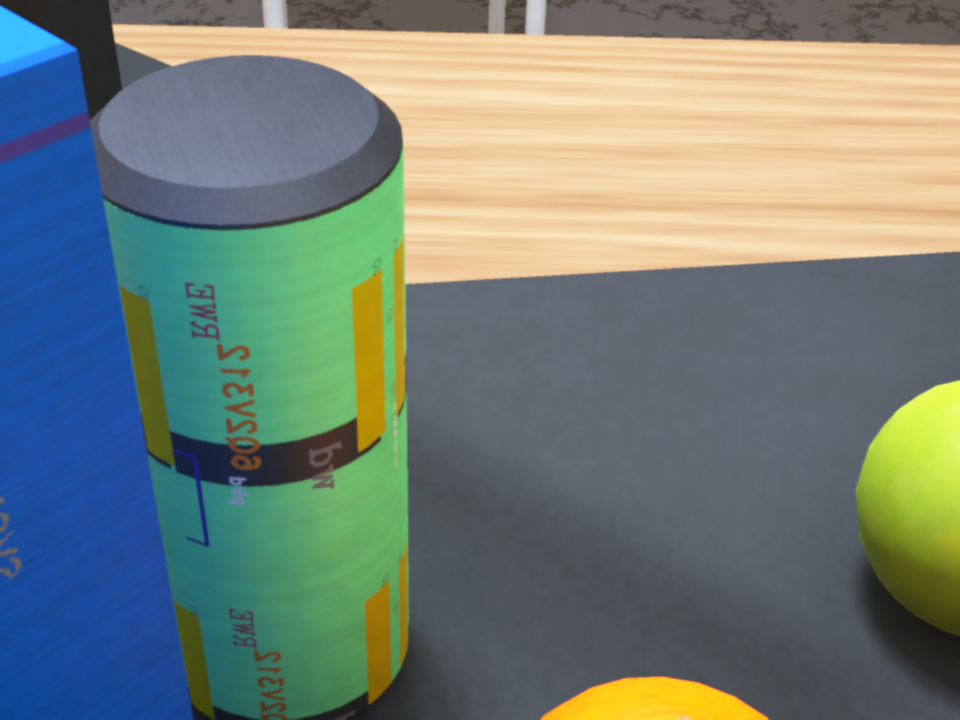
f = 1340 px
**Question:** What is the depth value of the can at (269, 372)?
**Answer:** About 21.9 centimeters

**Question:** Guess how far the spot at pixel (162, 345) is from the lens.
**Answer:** About 21.9 centimeters

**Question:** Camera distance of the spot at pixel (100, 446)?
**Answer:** About 15.6 centimeters

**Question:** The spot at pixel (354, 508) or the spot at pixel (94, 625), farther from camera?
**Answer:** The spot at pixel (354, 508)

